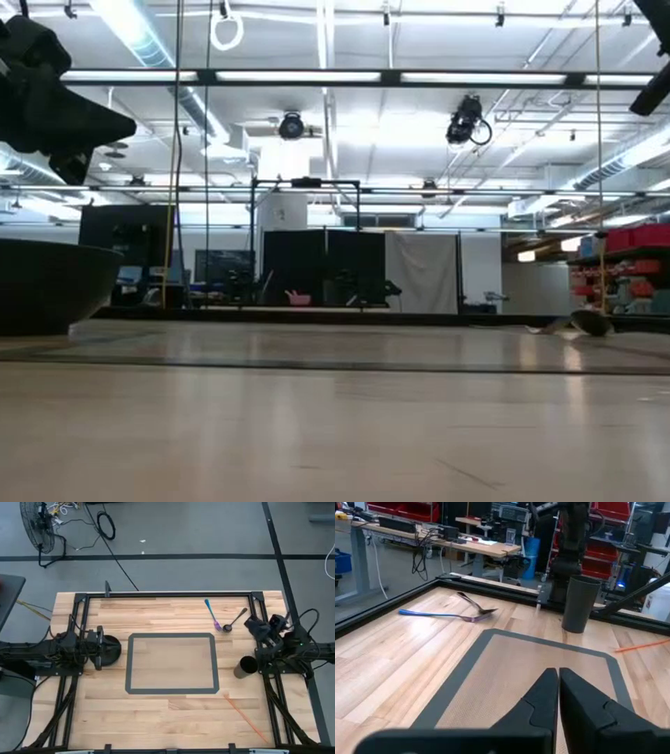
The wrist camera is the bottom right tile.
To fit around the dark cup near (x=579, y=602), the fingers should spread seven centimetres.
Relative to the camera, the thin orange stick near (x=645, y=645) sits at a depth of sixty-five centimetres.
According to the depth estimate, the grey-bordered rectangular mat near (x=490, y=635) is fifty-three centimetres from the camera.
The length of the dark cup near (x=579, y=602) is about fifteen centimetres.
